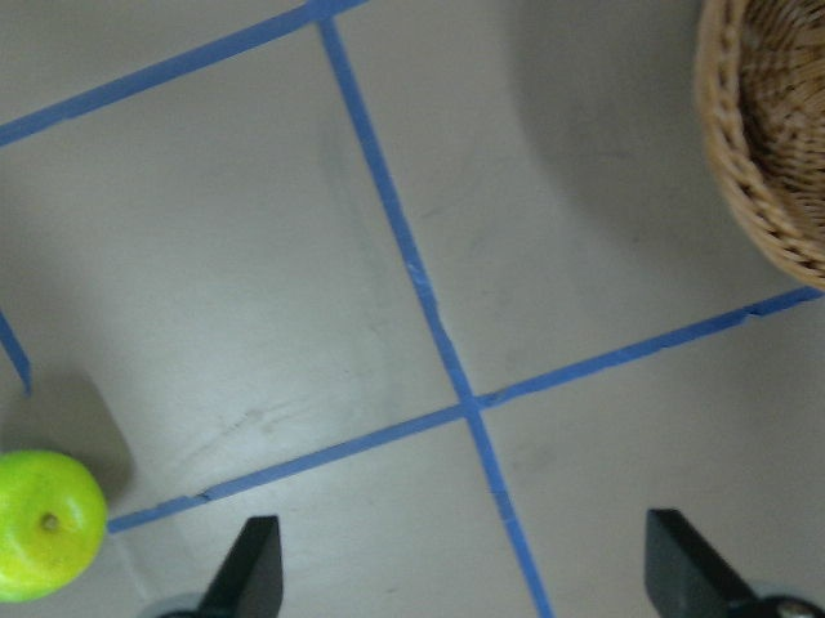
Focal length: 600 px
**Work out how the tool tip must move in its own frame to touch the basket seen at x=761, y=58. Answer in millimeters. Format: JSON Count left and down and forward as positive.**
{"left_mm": -165, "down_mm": -169, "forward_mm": 165}

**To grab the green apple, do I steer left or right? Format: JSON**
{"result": "left"}

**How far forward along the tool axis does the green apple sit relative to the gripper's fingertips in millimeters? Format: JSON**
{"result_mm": 161}

